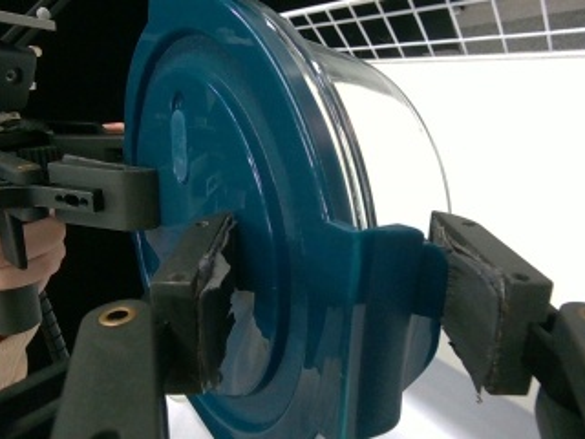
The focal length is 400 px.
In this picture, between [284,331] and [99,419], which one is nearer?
[99,419]

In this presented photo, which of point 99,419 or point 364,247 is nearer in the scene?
point 99,419

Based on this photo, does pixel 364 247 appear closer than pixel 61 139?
Yes

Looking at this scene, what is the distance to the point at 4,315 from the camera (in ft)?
0.697

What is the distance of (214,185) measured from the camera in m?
0.108

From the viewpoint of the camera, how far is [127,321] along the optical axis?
0.063 meters

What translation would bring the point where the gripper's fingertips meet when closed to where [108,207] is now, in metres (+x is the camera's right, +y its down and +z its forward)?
(-0.077, -0.011, 0.032)

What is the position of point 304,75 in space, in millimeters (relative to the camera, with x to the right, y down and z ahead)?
(2, -28, 79)

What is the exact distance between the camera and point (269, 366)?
0.316 ft

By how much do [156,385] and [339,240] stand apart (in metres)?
0.036

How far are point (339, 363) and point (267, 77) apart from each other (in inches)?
2.29

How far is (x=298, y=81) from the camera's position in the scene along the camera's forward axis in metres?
0.078

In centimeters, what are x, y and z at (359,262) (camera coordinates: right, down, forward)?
(1.1, 0.7, 6.7)

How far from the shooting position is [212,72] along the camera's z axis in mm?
101

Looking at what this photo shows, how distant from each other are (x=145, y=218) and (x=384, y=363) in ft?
0.370

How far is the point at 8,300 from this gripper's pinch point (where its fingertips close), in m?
0.191

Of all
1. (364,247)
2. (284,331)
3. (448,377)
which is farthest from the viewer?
(448,377)

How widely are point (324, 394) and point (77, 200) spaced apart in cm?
12.0

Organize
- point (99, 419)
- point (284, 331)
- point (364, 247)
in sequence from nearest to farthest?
1. point (99, 419)
2. point (364, 247)
3. point (284, 331)

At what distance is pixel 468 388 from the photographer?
0.329 m

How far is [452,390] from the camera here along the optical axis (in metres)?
0.336

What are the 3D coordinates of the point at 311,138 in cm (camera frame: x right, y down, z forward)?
(0.4, -1.5, 7.4)

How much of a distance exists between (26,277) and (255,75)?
7.50 inches

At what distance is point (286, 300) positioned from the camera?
0.085m

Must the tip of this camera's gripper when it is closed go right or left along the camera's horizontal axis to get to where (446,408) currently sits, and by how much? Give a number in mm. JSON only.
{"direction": "right", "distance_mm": 119}

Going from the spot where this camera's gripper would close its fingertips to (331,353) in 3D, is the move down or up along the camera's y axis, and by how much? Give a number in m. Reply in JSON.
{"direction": "down", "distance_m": 0.020}
